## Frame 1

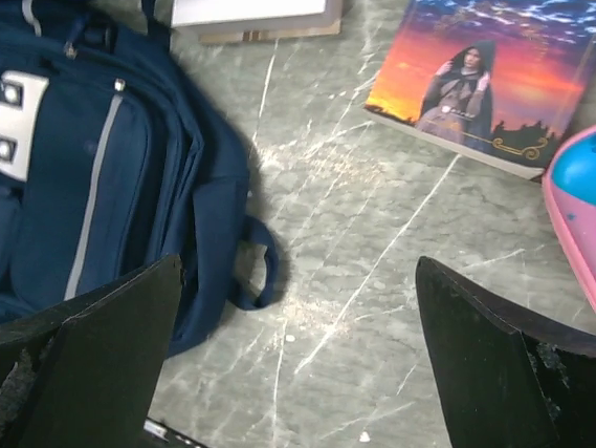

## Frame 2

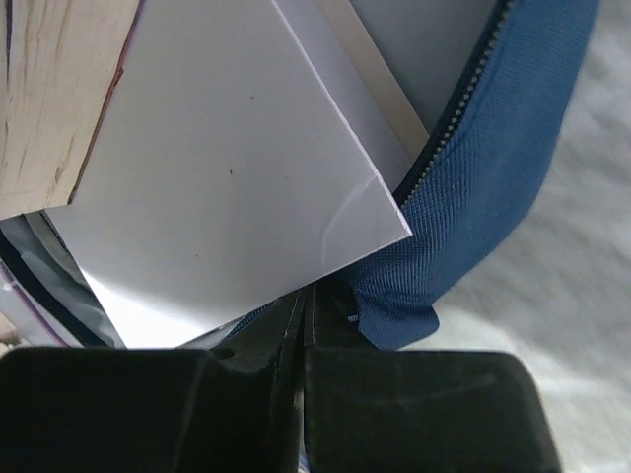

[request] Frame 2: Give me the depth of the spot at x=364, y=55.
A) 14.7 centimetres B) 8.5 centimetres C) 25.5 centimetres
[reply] A)
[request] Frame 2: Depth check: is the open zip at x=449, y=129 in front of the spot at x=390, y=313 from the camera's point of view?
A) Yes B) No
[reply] A)
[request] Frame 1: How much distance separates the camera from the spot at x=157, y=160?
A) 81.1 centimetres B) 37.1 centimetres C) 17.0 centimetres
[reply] B)
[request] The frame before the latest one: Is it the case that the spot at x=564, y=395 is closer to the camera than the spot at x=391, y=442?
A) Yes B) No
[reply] A)
